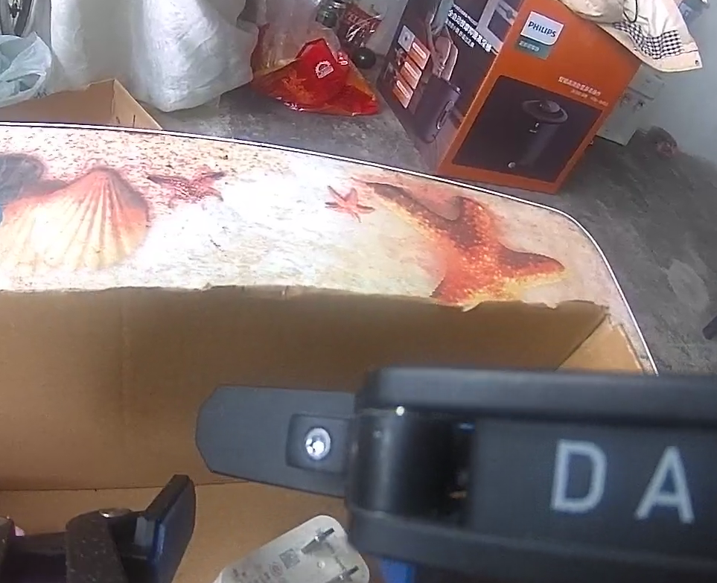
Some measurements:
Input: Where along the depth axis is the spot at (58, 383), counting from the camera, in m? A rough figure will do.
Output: 0.13 m
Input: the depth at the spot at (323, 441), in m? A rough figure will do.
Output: 0.09 m
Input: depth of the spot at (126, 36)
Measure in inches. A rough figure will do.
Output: 38 in
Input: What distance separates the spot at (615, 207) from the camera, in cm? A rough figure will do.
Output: 163 cm
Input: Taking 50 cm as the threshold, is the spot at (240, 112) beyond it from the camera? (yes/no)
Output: yes
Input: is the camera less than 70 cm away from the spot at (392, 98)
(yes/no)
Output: no
